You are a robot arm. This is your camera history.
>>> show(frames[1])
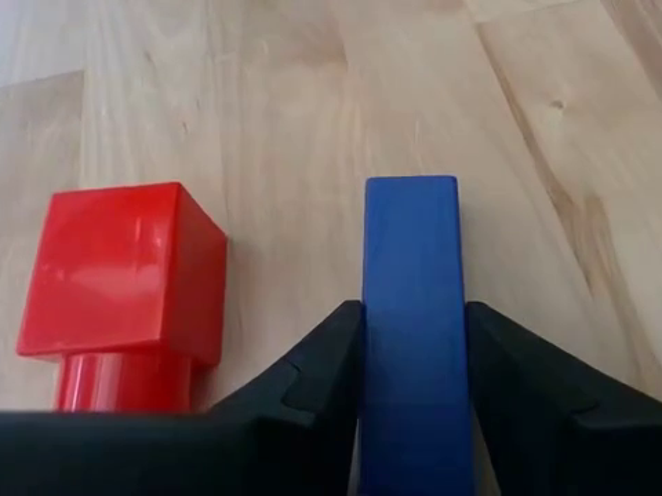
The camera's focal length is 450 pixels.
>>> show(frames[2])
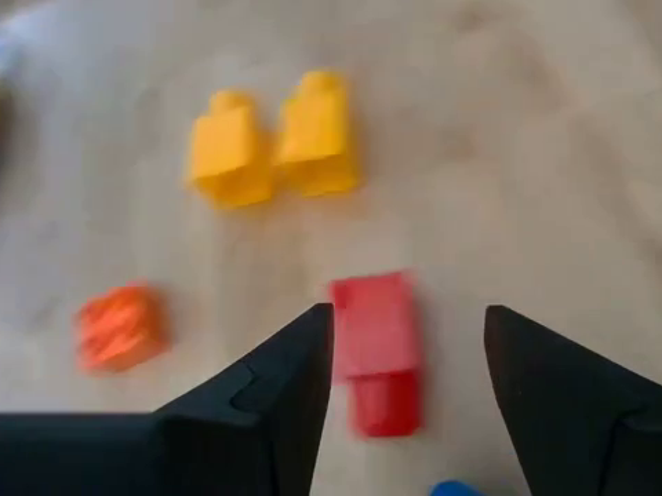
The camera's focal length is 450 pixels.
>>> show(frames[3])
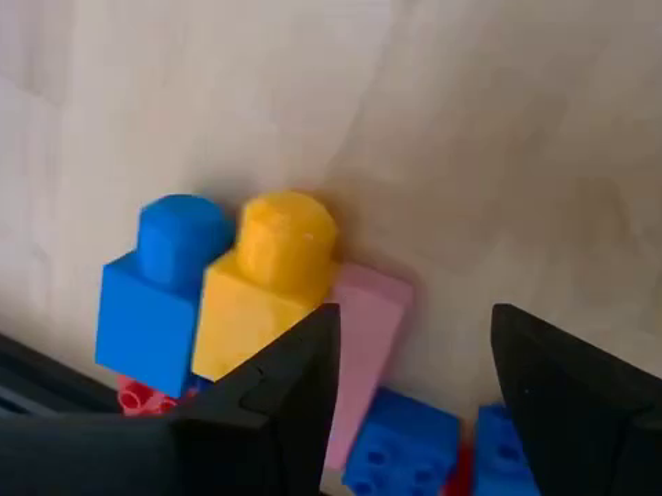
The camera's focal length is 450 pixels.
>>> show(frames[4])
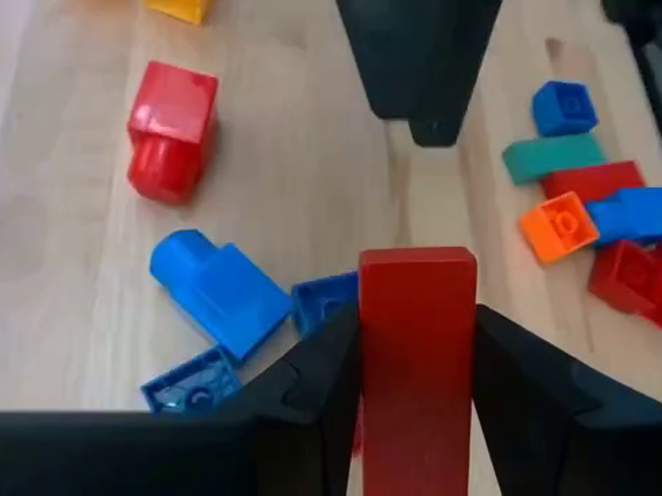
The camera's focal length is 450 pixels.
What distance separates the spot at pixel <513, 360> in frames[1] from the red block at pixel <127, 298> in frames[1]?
7.8 cm
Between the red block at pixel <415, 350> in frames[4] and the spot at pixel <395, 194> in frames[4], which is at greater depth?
The spot at pixel <395, 194> in frames[4]
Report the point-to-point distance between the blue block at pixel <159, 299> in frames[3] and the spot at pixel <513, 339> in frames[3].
9.7 cm
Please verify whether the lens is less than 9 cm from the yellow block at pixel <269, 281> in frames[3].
No
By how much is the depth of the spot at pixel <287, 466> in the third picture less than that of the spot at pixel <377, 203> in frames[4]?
18.1 cm
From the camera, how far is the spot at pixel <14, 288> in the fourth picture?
19.4 cm
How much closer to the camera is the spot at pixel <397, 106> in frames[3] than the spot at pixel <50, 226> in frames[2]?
15.5 cm
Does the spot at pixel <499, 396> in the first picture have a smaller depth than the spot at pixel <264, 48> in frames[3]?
Yes
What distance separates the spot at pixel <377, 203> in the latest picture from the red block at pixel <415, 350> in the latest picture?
16.0 cm
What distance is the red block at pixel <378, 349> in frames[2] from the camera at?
15.7 cm
